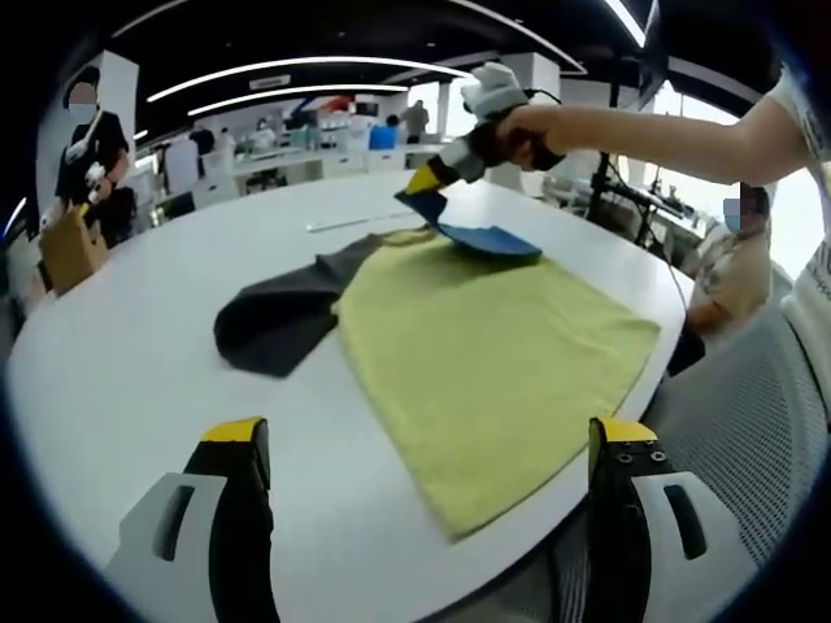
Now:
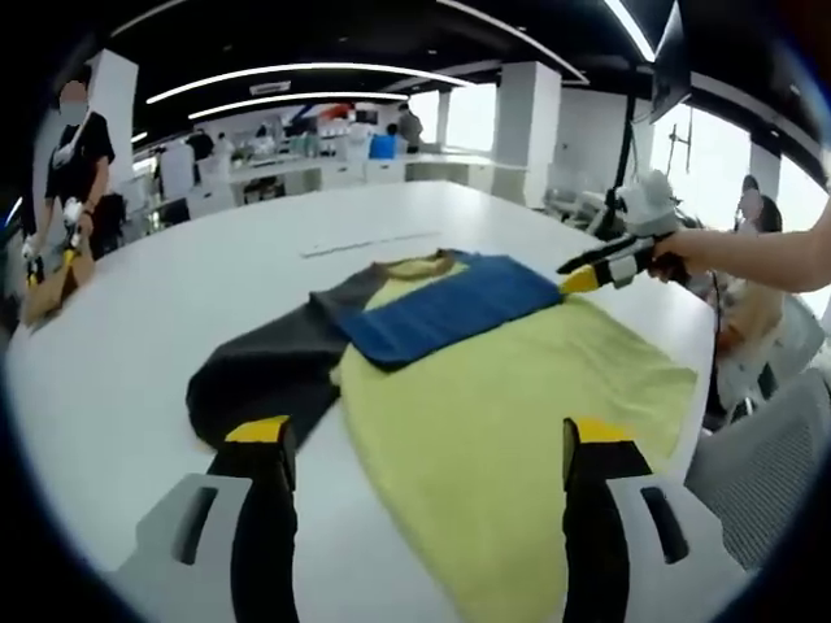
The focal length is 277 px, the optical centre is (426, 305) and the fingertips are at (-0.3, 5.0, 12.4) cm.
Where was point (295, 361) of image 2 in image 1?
[305, 297]
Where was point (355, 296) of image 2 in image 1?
[353, 258]
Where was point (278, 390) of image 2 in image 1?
[289, 322]
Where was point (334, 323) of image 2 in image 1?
[335, 277]
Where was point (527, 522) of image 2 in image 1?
[498, 434]
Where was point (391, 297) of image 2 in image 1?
[384, 259]
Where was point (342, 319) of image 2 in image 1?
[342, 273]
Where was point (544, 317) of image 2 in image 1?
[518, 273]
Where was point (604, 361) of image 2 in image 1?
[567, 308]
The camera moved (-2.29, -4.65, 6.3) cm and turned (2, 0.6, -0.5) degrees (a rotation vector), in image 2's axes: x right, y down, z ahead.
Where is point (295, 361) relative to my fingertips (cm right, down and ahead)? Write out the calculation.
Match in image 1: (305, 297)
Lens distortion: too large to triangulate
Depth ≈ 21.4 cm
Right of the camera ≈ -11.2 cm
Down from the camera ≈ 4.8 cm
From the fingertips = (right, down, depth) − fingertips = (-11.2, 4.8, 21.4) − (-0.3, 5.0, 12.4) = (-10.9, -0.2, 9.0) cm
Between the fingers? no
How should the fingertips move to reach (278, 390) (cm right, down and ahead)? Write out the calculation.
Match in image 1: (289, 322)
Lens distortion: too large to triangulate
Depth ≈ 20.3 cm
Right of the camera ≈ -12.6 cm
Down from the camera ≈ 7.2 cm
From the fingertips = (right, down, depth) − fingertips = (-12.6, 7.2, 20.3) − (-0.3, 5.0, 12.4) = (-12.3, 2.2, 7.9) cm
Between the fingers? no
